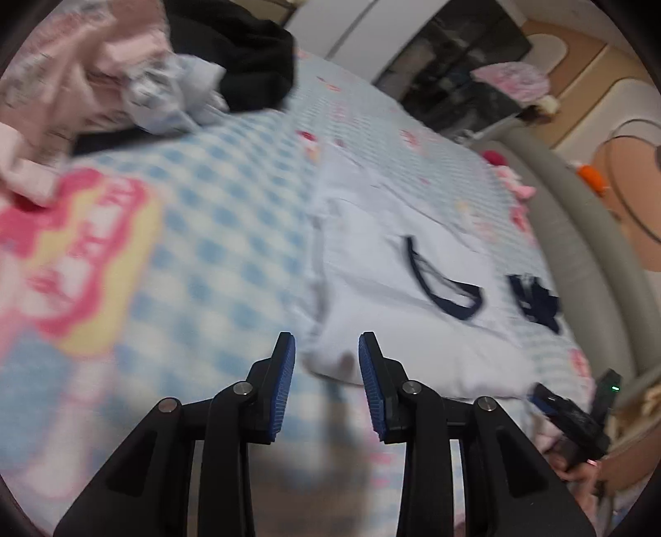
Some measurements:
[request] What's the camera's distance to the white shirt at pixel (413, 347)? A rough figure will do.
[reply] 7 inches.
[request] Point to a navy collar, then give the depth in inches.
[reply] (438, 285), 11 inches
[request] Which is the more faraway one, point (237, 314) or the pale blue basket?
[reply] Pale blue basket not visible.
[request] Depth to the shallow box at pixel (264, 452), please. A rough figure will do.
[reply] No shallow box visible.
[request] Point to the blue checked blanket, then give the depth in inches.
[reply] (215, 256), 6 inches
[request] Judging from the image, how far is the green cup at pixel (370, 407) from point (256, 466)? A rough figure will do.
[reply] Green cup not visible.
